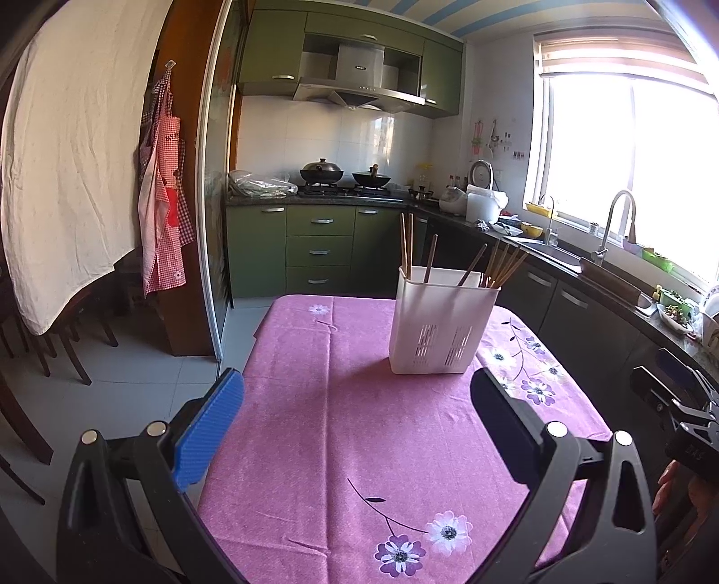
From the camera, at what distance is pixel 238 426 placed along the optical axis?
0.956 ft

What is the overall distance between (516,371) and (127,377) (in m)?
1.73

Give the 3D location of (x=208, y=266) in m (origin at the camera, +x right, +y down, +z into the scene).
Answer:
(-0.743, -0.145, 1.250)

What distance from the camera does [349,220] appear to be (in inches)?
73.17

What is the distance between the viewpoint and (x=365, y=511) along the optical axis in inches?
8.45

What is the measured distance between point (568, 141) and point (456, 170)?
1002 millimetres

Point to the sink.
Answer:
(553, 254)

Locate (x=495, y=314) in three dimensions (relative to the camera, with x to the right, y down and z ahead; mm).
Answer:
(348, 48, 626)

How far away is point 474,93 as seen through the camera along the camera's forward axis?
169.2cm

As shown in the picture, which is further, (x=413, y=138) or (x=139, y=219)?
(x=413, y=138)

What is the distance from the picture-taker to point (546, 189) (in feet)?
4.71

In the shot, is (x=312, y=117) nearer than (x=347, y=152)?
Yes

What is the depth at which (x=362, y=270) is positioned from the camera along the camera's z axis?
6.802ft

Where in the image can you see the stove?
(344, 189)

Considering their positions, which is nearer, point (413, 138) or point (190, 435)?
point (190, 435)

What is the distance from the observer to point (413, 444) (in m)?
0.30

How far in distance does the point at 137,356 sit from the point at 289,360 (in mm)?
1495

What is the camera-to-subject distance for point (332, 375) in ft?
1.32

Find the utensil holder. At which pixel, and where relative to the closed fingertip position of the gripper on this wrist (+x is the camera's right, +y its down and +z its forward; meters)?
[443,326], offset (0.123, 0.009, 0.243)

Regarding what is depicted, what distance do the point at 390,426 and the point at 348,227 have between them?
5.527 ft
